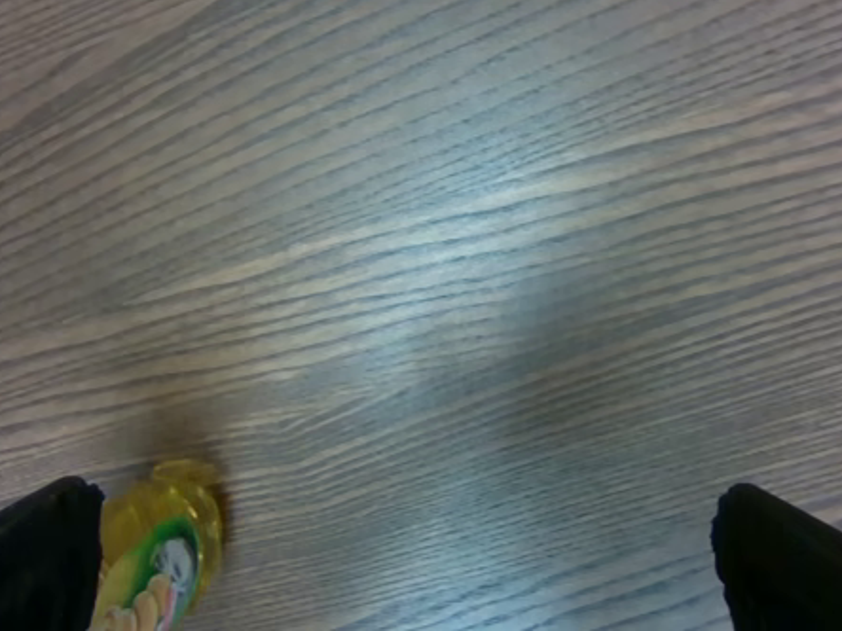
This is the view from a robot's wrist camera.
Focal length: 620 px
**Would you need to slide right to line up with the bottle at pixel x=164, y=520? (yes/no)**
no

**What is the projected distance from the fingertips to the bottle at pixel x=164, y=520 along the approach direction? Tell me briefly.**
About 0.112 metres.

**in the cam frame, jaws up or down toward the bottle at pixel x=164, y=520
Tell me briefly.**
Direction: down.

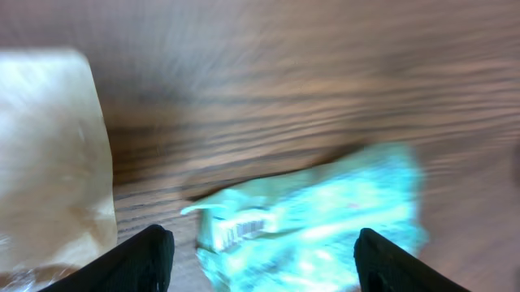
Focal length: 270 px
**Would you need to slide right to line up with the teal packet at pixel x=282, y=223? (yes/no)**
yes

**What is the projected distance from the fingertips to the teal packet at pixel x=282, y=223 along the approach direction? Tell me briefly.**
About 0.025 metres.

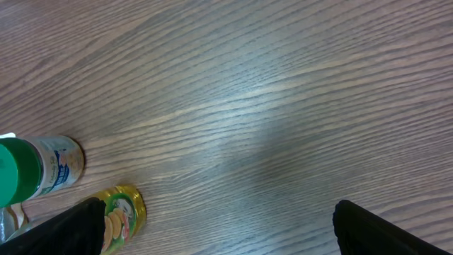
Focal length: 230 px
**Would you need to slide right to line up with the bottle at pixel x=41, y=160? (yes/no)**
no

**What is the projected distance from the fingertips to the bottle at pixel x=41, y=160 along the approach direction? Tell me briefly.**
About 0.121 metres.

